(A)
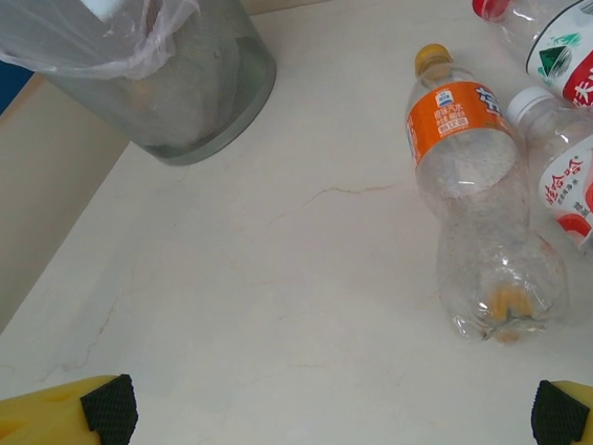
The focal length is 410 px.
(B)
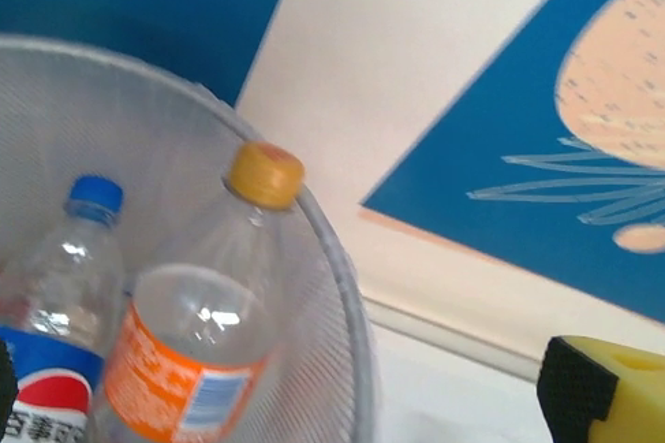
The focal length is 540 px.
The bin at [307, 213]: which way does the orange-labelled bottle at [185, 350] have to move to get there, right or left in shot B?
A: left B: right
B
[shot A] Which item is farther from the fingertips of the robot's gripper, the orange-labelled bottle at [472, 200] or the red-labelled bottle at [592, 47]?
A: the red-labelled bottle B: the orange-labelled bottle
A
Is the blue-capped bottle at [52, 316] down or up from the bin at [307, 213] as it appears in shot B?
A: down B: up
A
